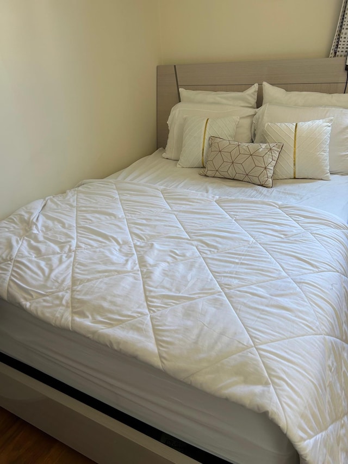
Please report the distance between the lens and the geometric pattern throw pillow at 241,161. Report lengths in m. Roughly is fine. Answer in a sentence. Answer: I'd estimate 3.3 m.
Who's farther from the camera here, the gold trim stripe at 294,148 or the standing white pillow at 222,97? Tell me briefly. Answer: The standing white pillow.
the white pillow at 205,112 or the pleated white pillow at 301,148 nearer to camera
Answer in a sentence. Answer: I'd say the pleated white pillow.
